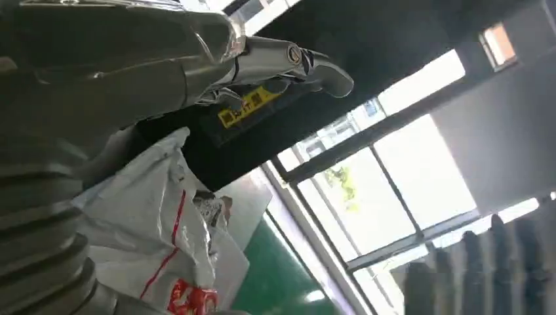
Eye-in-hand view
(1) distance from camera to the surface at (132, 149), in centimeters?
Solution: 40.0 cm
